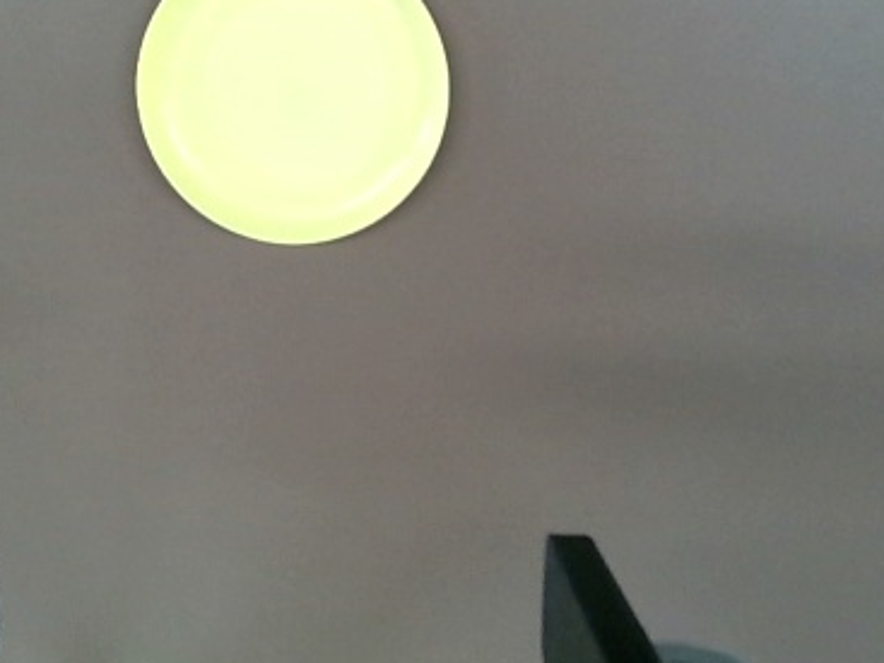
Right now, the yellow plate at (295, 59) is 429 millimeters from the gripper tips.
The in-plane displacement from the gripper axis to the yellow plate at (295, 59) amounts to 13 millimeters left and 108 millimeters up.
